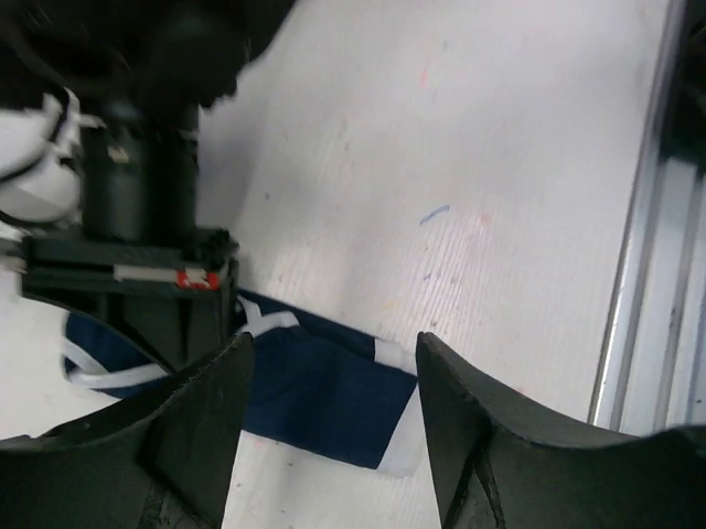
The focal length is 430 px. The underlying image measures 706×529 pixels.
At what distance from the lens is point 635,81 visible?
336mm

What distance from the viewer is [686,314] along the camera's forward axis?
296 mm

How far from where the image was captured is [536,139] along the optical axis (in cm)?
31.9

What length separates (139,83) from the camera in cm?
16.3

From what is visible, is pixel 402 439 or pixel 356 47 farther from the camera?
pixel 356 47

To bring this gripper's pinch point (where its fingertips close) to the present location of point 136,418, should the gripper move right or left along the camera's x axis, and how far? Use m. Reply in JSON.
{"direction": "left", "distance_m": 0.032}

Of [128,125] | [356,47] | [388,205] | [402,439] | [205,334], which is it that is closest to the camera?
[128,125]

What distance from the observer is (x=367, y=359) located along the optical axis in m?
0.271

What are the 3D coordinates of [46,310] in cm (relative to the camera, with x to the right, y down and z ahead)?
(-19.8, 2.7, 26.8)

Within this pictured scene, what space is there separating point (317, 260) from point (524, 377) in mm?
158

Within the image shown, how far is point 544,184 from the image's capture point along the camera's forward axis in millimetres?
312

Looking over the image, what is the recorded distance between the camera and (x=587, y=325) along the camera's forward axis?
293mm

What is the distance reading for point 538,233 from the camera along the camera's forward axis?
11.98 inches

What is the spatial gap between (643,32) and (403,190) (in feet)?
0.806

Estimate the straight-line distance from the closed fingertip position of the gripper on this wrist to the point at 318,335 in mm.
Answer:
127

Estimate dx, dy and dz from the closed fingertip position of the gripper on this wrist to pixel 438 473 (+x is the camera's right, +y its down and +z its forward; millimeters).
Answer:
(29, 30, -35)

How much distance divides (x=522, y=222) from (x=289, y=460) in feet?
0.730

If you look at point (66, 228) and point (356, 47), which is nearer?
point (66, 228)

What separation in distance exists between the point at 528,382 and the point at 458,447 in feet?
0.697

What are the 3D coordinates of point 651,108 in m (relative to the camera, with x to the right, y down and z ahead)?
(0.227, -0.124, 0.331)

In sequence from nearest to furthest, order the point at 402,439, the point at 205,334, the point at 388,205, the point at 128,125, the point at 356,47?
the point at 128,125 → the point at 205,334 → the point at 402,439 → the point at 388,205 → the point at 356,47

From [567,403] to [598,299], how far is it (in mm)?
76

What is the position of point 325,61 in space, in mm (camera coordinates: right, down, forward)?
(-25, -154, 318)

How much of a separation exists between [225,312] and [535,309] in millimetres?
202

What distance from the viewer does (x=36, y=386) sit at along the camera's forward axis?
25.9 cm

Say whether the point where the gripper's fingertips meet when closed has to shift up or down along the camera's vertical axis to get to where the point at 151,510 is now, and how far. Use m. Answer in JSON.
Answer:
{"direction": "down", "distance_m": 0.017}
